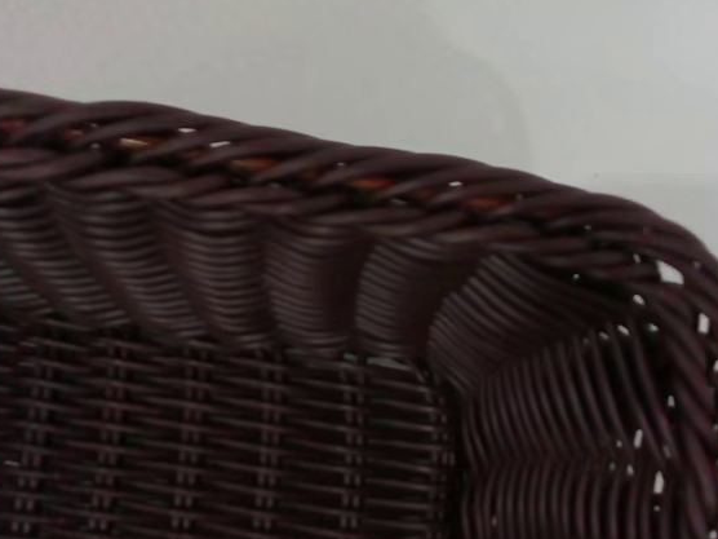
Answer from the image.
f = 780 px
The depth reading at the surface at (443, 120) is twenty-eight centimetres.
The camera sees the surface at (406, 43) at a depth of twenty-eight centimetres.
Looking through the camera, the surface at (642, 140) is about twenty-nine centimetres away.
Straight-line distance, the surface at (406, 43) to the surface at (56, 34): twelve centimetres.
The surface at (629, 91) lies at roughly twenty-nine centimetres from the camera.
